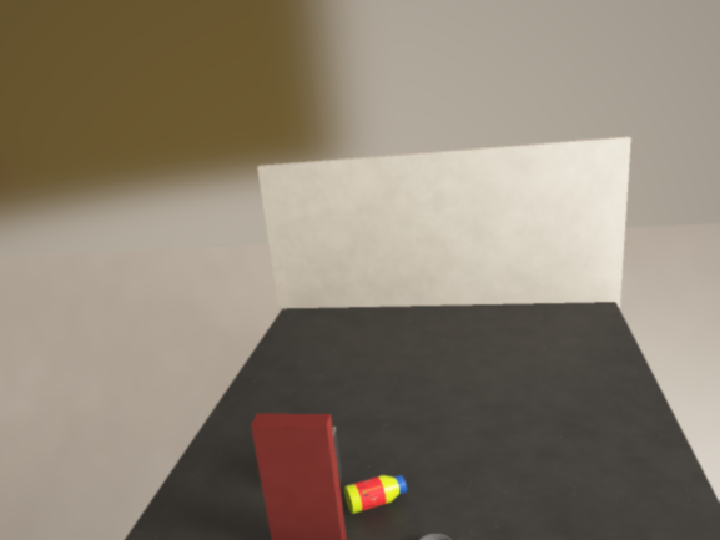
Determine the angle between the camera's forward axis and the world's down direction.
Around 71°

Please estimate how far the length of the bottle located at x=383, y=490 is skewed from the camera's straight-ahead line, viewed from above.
Around 72°

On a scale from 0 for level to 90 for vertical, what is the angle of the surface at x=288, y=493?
Around 90°

